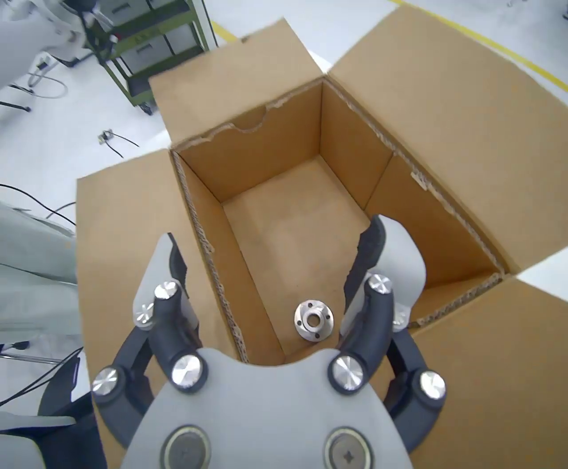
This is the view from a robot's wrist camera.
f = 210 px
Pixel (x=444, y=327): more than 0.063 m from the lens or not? Yep.
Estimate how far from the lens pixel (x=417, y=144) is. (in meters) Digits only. 0.201
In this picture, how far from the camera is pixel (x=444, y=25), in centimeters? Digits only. 20.0
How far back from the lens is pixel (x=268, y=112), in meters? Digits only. 0.284
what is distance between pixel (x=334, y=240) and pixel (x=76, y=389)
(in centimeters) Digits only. 84.9
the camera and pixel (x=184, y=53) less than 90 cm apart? Nope.
